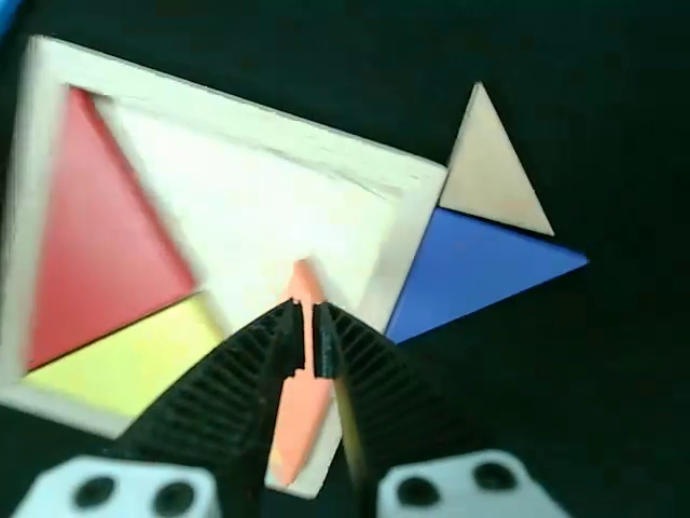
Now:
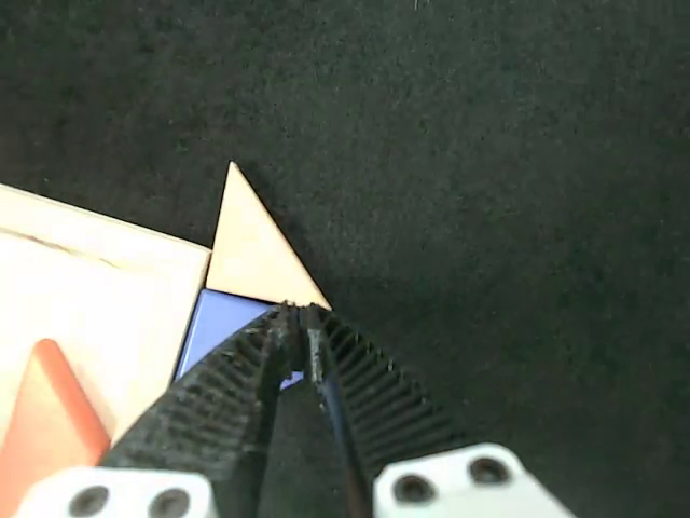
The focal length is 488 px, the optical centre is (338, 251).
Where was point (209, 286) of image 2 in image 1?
[442, 205]
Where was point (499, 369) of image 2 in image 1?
out of view
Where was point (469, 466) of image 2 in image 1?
on the gripper
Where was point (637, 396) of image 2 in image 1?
out of view
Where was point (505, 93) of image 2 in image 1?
out of view
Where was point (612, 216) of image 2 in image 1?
out of view
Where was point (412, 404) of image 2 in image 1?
on the gripper
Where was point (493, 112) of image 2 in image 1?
out of view
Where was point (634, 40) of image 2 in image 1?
out of view
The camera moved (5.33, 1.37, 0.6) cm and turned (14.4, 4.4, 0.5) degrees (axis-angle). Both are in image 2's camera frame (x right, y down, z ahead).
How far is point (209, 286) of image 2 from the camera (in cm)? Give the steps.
Match in image 1: (442, 205)
Lens distortion: small
Without the rotation = (442, 205) rotated by (-14.4, -4.4, -0.5) degrees = (404, 328)
Shift in x = 404 - 209 = 195 px
Pixels from centre = 404 - 338 = 66 px
Depth = (focal length * move right - pixels from centre * move ahead) / shift = (488 * 5.33 - 66 * 0.6) / 195 = (2601.04 - 39.6) / 195 = 2561.44 / 195 = 13.1 cm
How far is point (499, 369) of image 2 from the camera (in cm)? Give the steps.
Match in image 1: out of view, so can't triangulate
Depth by eye ~ 14.4 cm
